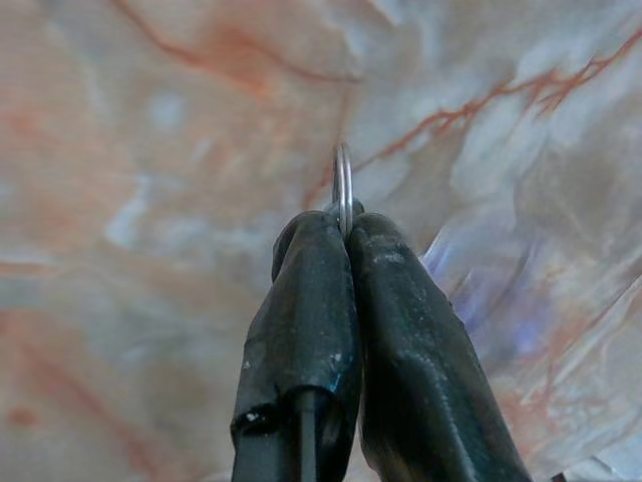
- Pixel 200,151 — depth? Report lengths in metres. Format: JSON
- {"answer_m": 0.153}
- Pixel 106,240 — depth? Report lengths in metres. Format: JSON
- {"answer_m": 0.157}
- Pixel 236,263 — depth? Report lengths in metres. Format: JSON
- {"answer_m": 0.185}
- Pixel 126,98 — depth? Report lengths in metres. Format: JSON
- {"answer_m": 0.134}
- Pixel 414,139 — depth? Report lengths in metres. Format: JSON
- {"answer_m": 0.186}
- Pixel 513,357 — depth? Report lengths in metres. Format: JSON
- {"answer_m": 0.335}
